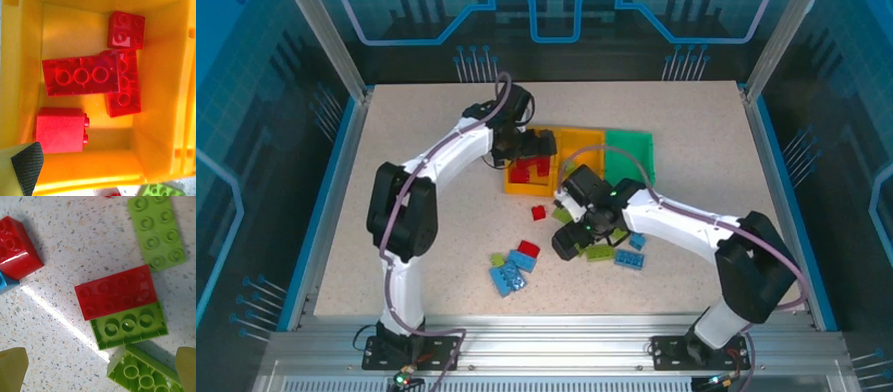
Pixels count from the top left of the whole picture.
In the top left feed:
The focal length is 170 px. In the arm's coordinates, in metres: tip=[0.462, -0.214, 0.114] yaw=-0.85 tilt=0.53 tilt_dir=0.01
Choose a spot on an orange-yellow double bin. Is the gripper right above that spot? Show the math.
Orange-yellow double bin: pixel (20, 48)
Going straight down, the gripper lands at: (93, 114)
Gap right in the picture: about -0.052 m
Gap up in the picture: about 0.055 m
Picture right, in the arm's axes = (cos(yaw), sin(yaw)) = (cos(-0.85), sin(-0.85)) = (0.660, -0.751)
Picture up, in the arm's axes = (-sin(yaw), cos(yaw)) = (0.751, 0.660)
Move = gap right * picture right + gap up * picture up = -0.052 * (0.660, -0.751) + 0.055 * (0.751, 0.660) = (0.007, 0.075) m
Target = tip + move = (0.462, -0.214) + (0.007, 0.075) = (0.469, -0.139) m
Distance to move = sqrt(0.007^2 + 0.075^2) = 0.075 m
Lined up (within 0.02 m)? 0.075 >= 0.02, so no
